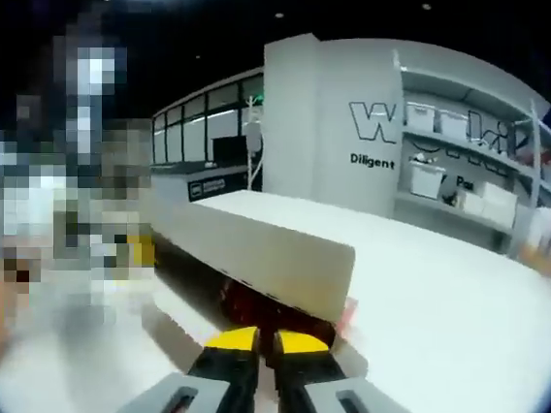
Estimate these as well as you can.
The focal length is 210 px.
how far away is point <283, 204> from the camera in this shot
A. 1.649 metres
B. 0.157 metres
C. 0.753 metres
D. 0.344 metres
C.
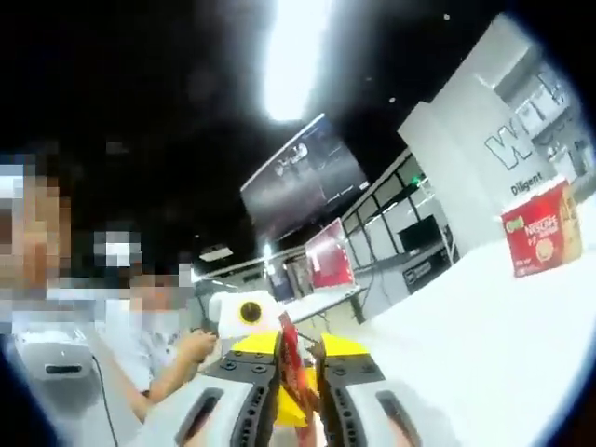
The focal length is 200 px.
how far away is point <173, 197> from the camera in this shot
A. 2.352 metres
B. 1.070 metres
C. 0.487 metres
A.
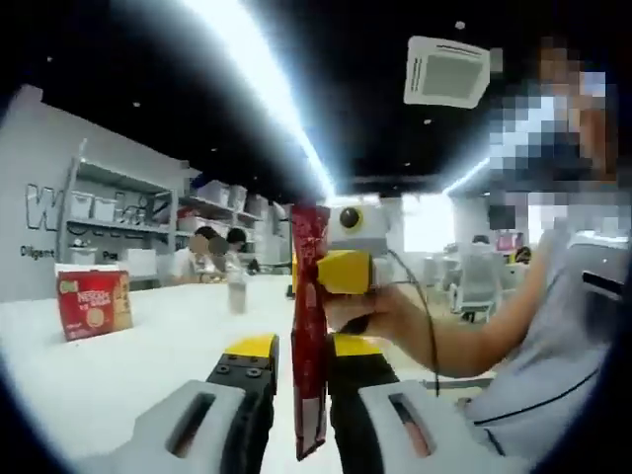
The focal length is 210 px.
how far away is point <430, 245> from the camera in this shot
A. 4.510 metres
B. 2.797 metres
A.
